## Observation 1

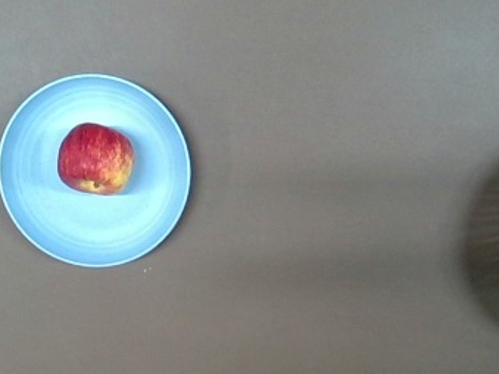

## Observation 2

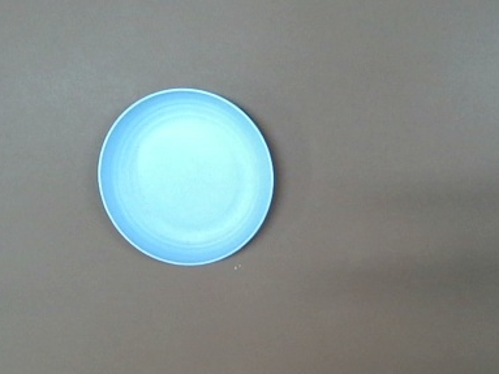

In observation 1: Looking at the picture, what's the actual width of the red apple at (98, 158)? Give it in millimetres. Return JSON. {"value_mm": 71}
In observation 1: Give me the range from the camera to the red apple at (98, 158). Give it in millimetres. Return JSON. {"value_mm": 526}
